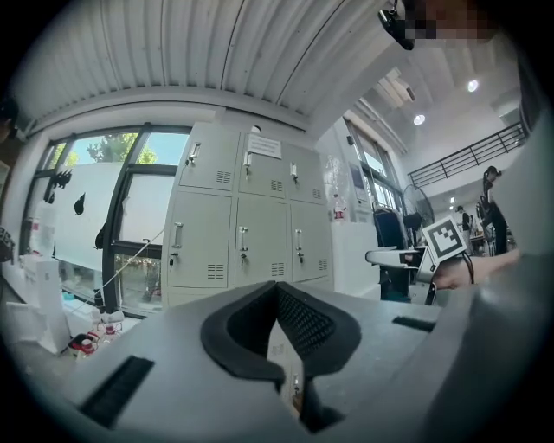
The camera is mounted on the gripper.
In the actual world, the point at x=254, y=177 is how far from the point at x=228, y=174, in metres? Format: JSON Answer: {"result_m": 0.144}
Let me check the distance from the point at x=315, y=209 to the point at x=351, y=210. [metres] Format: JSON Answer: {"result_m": 0.456}
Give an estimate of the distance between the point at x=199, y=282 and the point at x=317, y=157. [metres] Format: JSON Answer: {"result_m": 1.089}
